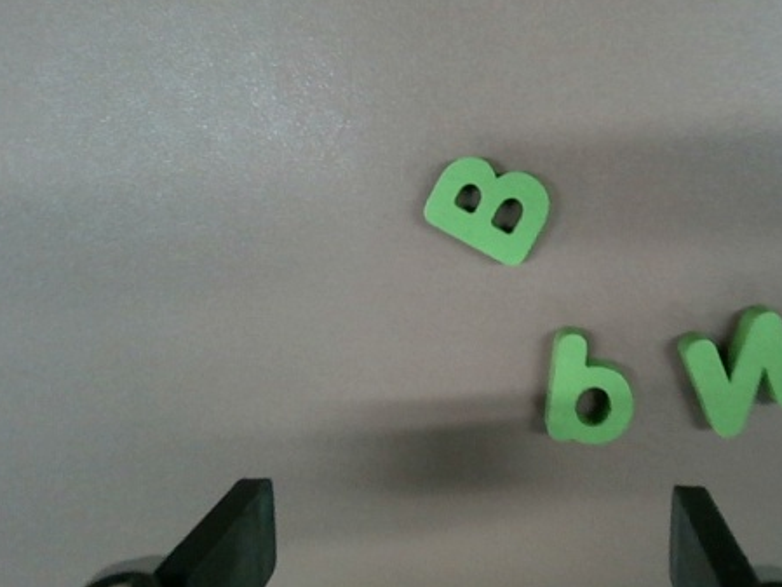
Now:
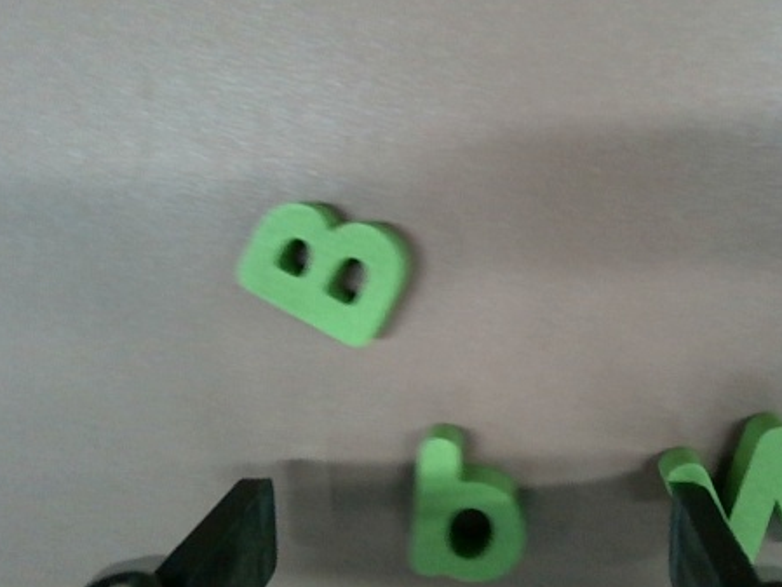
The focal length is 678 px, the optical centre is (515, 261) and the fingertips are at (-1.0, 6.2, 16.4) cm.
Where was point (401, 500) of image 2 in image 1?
[541, 382]
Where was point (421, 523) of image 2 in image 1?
[556, 401]
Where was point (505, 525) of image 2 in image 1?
[620, 398]
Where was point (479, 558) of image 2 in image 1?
[600, 425]
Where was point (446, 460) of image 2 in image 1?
[577, 352]
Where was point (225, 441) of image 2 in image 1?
[419, 339]
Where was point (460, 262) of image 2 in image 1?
[586, 203]
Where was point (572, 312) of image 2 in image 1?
[664, 240]
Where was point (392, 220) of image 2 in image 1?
[537, 171]
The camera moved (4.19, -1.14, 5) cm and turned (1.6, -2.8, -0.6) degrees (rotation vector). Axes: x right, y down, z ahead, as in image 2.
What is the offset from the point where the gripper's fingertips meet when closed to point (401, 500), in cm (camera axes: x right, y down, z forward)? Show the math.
In image 1: (541, 382)
Lens distortion: small
With the camera's turn undone = (541, 382) rotated by (-1.6, 2.8, 0.6) degrees = (573, 402)
Disparity in x = 573 − 401 = 172 px
Pixels from centre = 573 − 515 = 58 px
Depth = (focal length × move right − pixels from centre × move ahead) ÷ disparity = (678 × 4.19 − 58 × 5) ÷ 172 = (2840.82 − 290) ÷ 172 = 2550.82 ÷ 172 = 14.8 cm
Right of the camera = (x − centre x) × depth ÷ focal length = (401 − 515) × 14.8 ÷ 678 = -2.5 cm
Down from the camera = (y − centre y) × depth ÷ focal length = (500 − 261) × 14.8 ÷ 678 = 5.2 cm
Offset = (right, down, depth) − fingertips = (-2.5, 5.2, 14.8) − (-1.0, 6.2, 16.4) = (-1.5, -1.0, -1.6) cm
Between the fingers? maybe
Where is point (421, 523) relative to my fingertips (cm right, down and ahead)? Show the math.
In image 1: (556, 401)
Lens distortion: small
With the camera's turn undone = (556, 401) rotated by (-1.6, 2.8, 0.6) degrees = (588, 422)
Disparity in x = 588 − 421 = 167 px
Pixels from centre = 588 − 515 = 73 px
Depth = (focal length × move right − pixels from centre × move ahead) ÷ disparity = (678 × 4.19 − 73 × 5) ÷ 167 = (2840.82 − 365) ÷ 167 = 2475.82 ÷ 167 = 14.8 cm
Right of the camera = (x − centre x) × depth ÷ focal length = (421 − 515) × 14.8 ÷ 678 = -2.1 cm
Down from the camera = (y − centre y) × depth ÷ focal length = (523 − 261) × 14.8 ÷ 678 = 5.7 cm
Offset = (right, down, depth) − fingertips = (-2.1, 5.7, 14.8) − (-1.0, 6.2, 16.4) = (-1.1, -0.5, -1.6) cm
Between the fingers? yes
